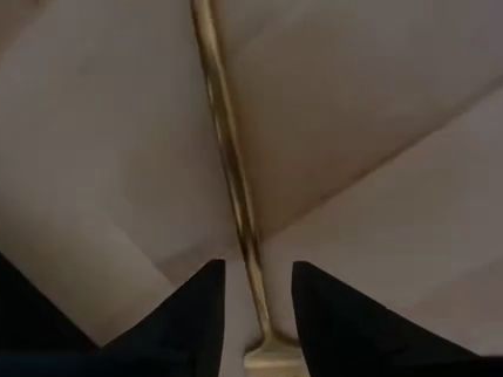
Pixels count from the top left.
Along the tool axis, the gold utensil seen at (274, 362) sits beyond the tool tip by 1.2 cm.
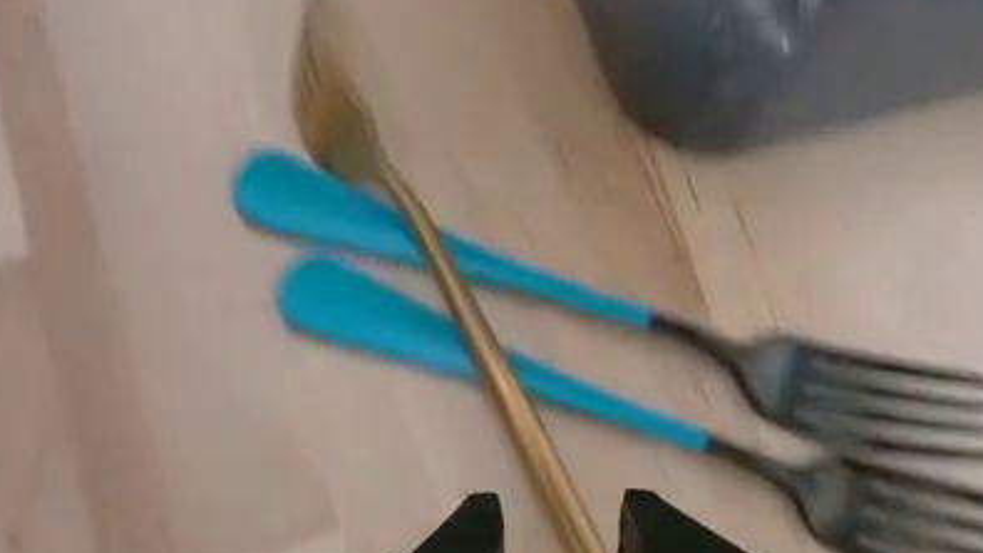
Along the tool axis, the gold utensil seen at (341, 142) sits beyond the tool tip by 10.1 cm.
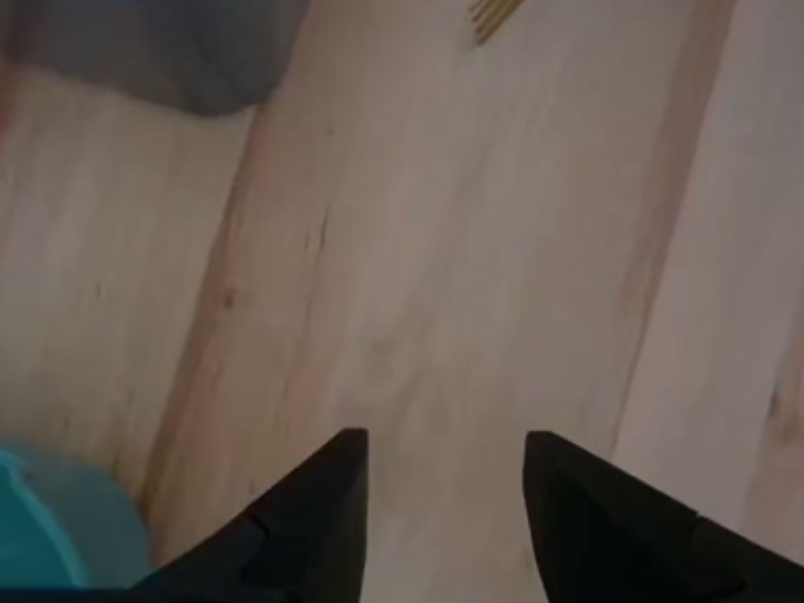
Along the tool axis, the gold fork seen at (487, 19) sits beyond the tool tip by 14.0 cm.
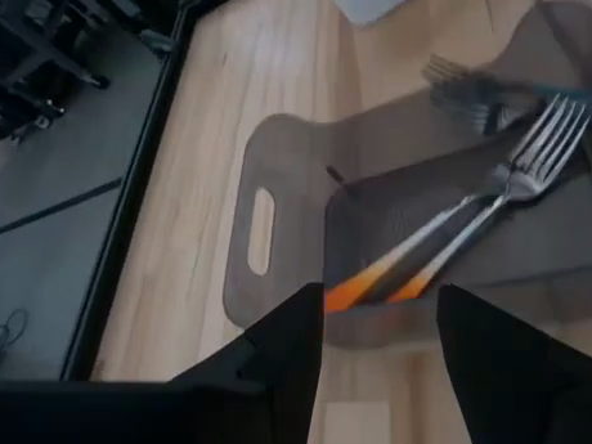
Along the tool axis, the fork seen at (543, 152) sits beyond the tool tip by 14.7 cm.
